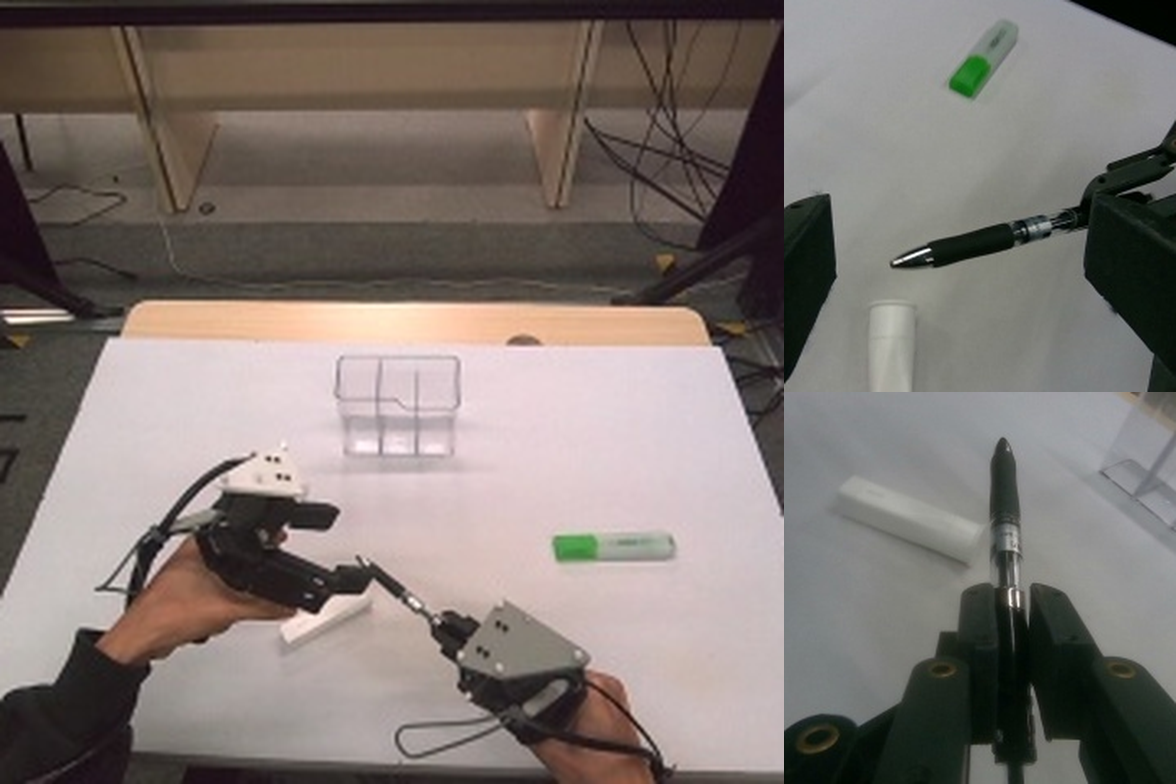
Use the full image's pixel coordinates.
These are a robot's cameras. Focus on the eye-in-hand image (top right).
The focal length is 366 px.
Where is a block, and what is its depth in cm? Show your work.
Position in the image: (892, 349)
Opposite edges: (868, 345), (914, 345)
Apparent span = 914 - 868 = 46 px
True span ≈ 2.2 cm
Distance from the camera = focal length * true span / apparent span = 366 * 2.2 / 46 = 17.5 cm
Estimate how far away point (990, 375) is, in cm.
19.9
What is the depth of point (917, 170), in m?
0.267
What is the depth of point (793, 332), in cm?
7.4
